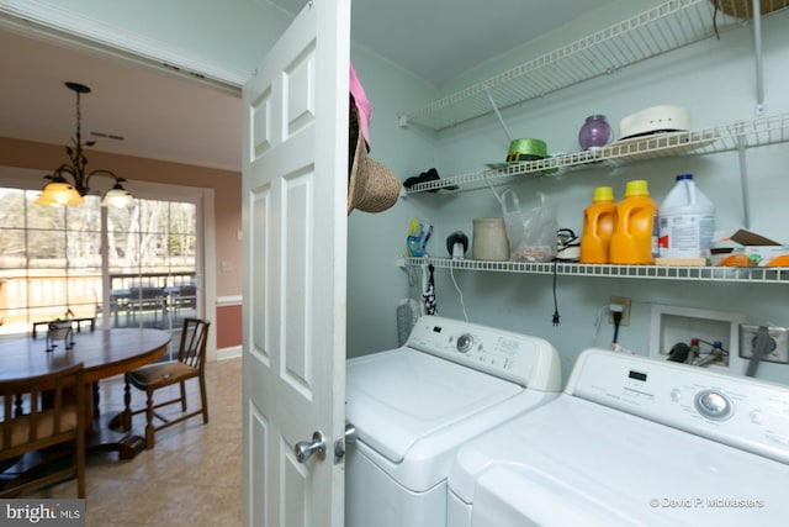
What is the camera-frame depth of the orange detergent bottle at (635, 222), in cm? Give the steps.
Edge pixels: (636, 180), (630, 265)
True size across the view ≈ 27.0 cm
Size in pixels = √((636 − 630)² + (265 − 180)²) = 85 px
Focal length ≈ 340 px
Distance = focal length × true size / size in pixels = 340 × 27.0 / 85 = 108.0 cm
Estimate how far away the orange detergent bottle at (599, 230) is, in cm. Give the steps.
Edge pixels: (602, 186), (593, 264)
True size across the view ≈ 27.2 cm
Size in pixels = √((602 − 593)² + (264 − 186)²) = 79 px
Distance = focal length × true size / size in pixels = 340 × 27.2 / 79 = 117.1 cm
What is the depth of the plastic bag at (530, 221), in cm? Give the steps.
Edge pixels: (539, 192), (539, 262)
True size across the view ≈ 28.0 cm
Size in pixels = 262 − 192 = 70 px
Distance = focal length × true size / size in pixels = 340 × 28.0 / 70 = 136.0 cm
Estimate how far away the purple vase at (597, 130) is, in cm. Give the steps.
Edge pixels: (594, 114), (594, 148)
True size across the view ≈ 12.3 cm
Size in pixels = 148 − 114 = 34 px
Distance = focal length × true size / size in pixels = 340 × 12.3 / 34 = 123.0 cm
